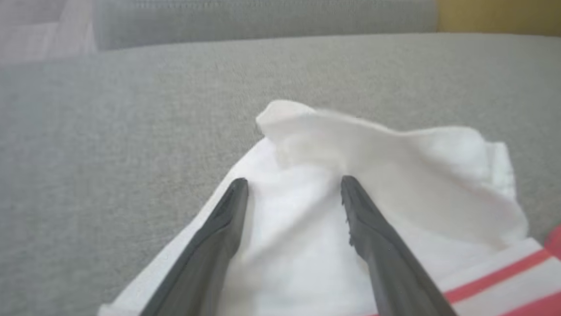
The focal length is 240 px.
By my estimate, point x=305, y=53 is 7.2 in from the camera.
By my estimate, point x=250, y=69 is 6.5 in from the camera.
By my estimate, point x=76, y=291 is 3.3 in from the camera.
By my estimate, point x=136, y=221 is 3.9 in from the camera.
By my estimate, point x=162, y=243 is 3.7 in from the camera.
By my estimate, point x=71, y=136 is 4.8 in from the camera.
From point x=250, y=69 to point x=136, y=221 it is 4.5 in.
The z-distance from the camera to point x=255, y=10 is 12.5 in.
